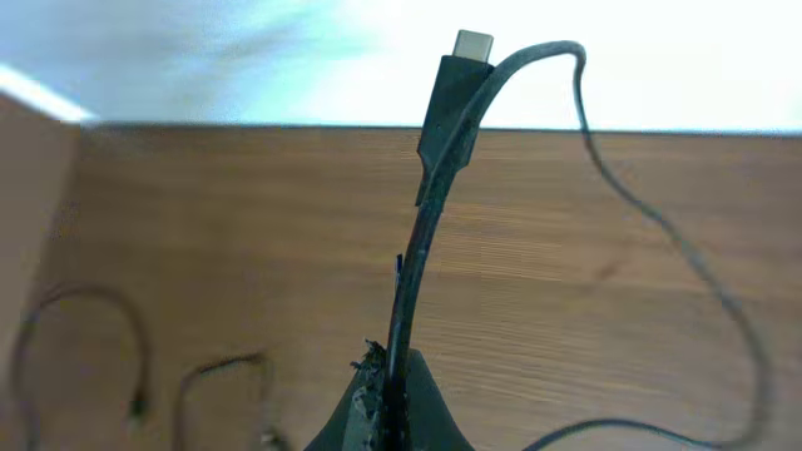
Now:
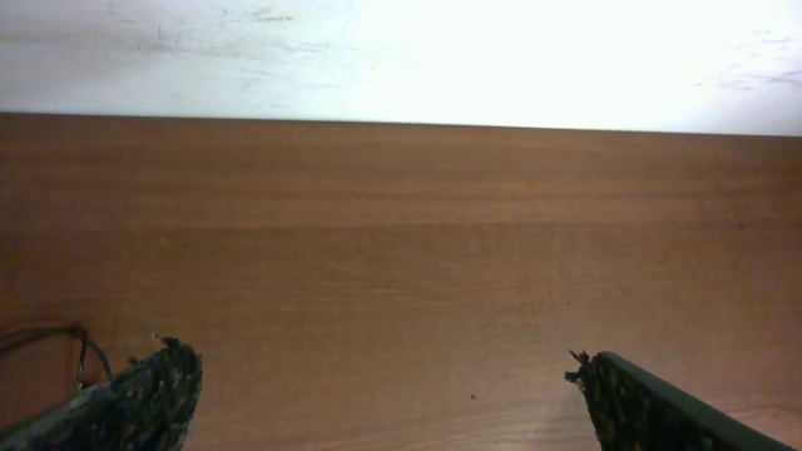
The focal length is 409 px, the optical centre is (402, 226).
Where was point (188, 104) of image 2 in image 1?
[372, 112]
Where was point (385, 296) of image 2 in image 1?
[616, 388]
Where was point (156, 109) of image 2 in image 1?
[338, 118]
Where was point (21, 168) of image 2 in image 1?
[216, 185]
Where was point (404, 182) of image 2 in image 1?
[653, 217]
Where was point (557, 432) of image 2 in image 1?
out of view
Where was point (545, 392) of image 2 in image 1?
out of view
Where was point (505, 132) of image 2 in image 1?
out of view
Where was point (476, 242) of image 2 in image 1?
[780, 323]
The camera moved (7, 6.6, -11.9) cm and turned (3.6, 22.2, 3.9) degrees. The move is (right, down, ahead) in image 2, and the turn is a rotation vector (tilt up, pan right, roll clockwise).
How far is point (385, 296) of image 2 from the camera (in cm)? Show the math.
In image 1: (616, 388)
Lens distortion: small
Corrected for the turn = (616, 388) rotated by (-3.6, -22.2, -3.9) degrees = (454, 389)
Parallax in y = 389 - 296 = 93 px
Pixels from centre = 389 - 226 = 163 px
Depth = (focal length * move down - pixels from centre * move ahead) / parallax = (409 * 6.6 - 163 * (-11.9)) / 93 = (2699.4 - (-1939.7)) / 93 = 4639.1 / 93 = 49.9 cm
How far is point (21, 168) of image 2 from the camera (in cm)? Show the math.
In image 1: (216, 185)
Lens distortion: small
Corrected for the turn = (216, 185) rotated by (-3.6, -22.2, -3.9) degrees = (-32, 225)
Parallax in y = 225 - 168 = 57 px
Pixels from centre = 225 - 226 = -1 px
Depth = (focal length * move down - pixels from centre * move ahead) / parallax = (409 * 6.6 - (-1) * (-11.9)) / 57 = (2699.4 - 11.9) / 57 = 2687.5 / 57 = 47.1 cm
